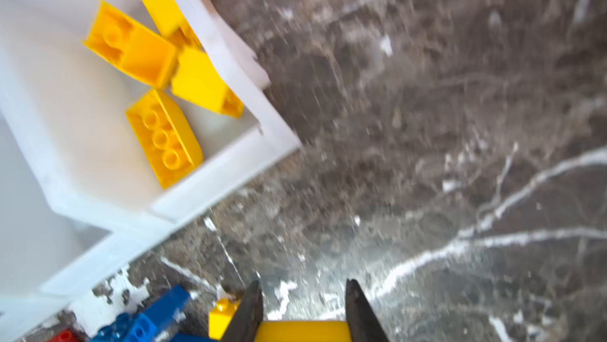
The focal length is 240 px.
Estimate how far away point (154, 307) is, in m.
0.185
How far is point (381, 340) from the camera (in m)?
0.066
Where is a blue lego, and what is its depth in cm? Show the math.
Pixel: (156, 318)
Opposite edges: (143, 312), (163, 329)
Size in pixels = sqrt((163 - 143)^2 + (329 - 312)^2) = 26 px
True size ≈ 1.9 cm
Depth = focal length * true size / size in pixels = 240 * 1.9 / 26 = 17.5 cm
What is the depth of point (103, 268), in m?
0.185
